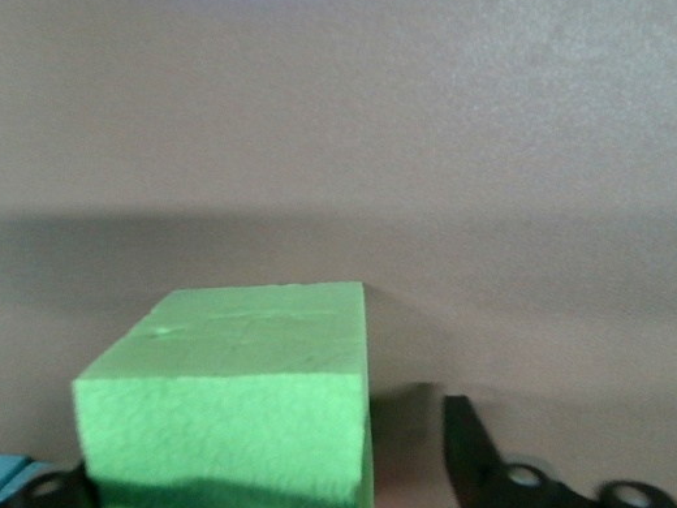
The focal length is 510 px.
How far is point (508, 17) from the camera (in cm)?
14.0
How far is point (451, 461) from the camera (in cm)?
13.7
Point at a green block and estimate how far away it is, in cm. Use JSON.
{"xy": [221, 416], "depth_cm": 10.3}
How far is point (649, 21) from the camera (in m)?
0.14
